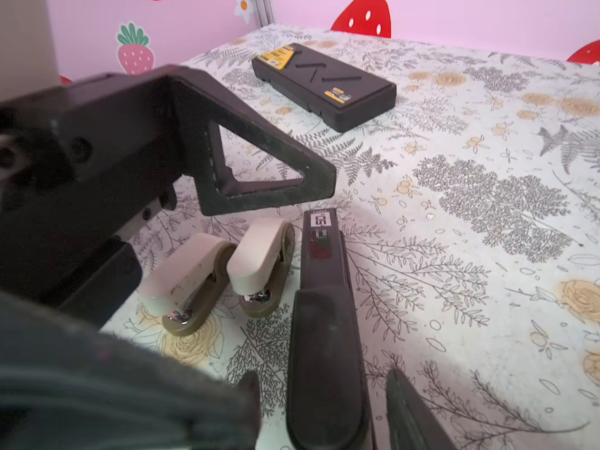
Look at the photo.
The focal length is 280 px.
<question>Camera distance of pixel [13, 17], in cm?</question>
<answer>~9.1 cm.</answer>
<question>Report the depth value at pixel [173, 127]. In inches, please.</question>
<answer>~5.3 in.</answer>
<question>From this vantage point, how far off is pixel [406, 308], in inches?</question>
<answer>~6.9 in.</answer>
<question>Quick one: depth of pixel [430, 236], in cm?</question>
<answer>~20.8 cm.</answer>
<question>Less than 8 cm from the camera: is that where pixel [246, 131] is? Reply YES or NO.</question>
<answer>NO.</answer>
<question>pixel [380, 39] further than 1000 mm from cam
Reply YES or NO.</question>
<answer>NO.</answer>
